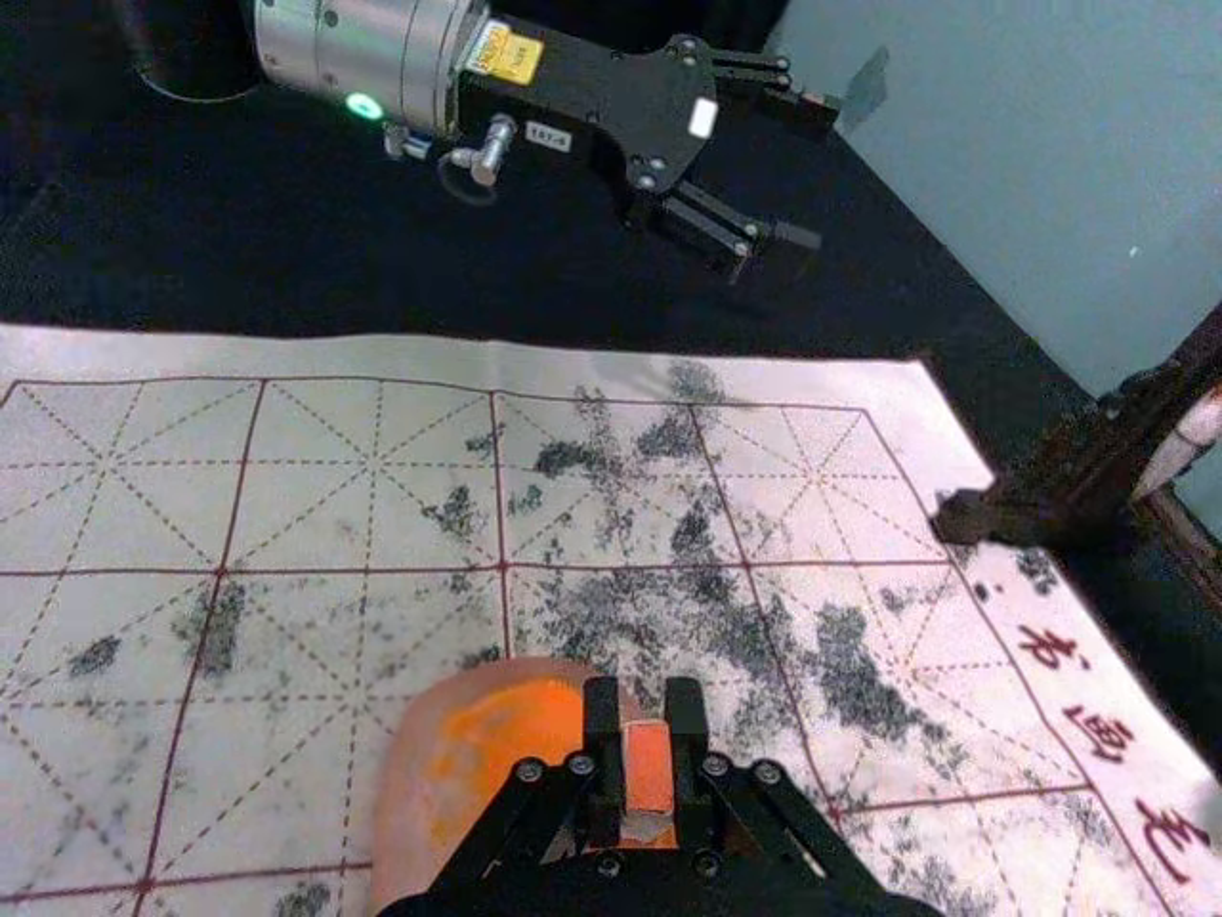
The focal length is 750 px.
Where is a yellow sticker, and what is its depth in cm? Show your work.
Pixel: (503, 56)
Edges: (476, 42), (536, 65)
Apparent size = sqrt((536 - 476)^2 + (65 - 42)^2) = 64 px
Actual size ≈ 2.5 cm
Distance = focal length * actual size / apparent size = 750 * 2.5 / 64 = 29.3 cm
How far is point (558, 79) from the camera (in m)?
0.28
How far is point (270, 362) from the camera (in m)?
0.34
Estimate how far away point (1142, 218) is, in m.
0.42
